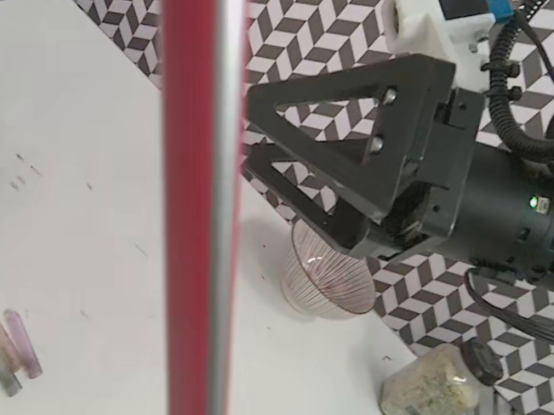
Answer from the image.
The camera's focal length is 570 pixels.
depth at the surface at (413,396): 61.8cm
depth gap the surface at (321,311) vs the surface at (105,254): 9.5cm
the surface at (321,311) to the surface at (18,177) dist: 31.8cm
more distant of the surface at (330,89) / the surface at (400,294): The surface at (400,294)
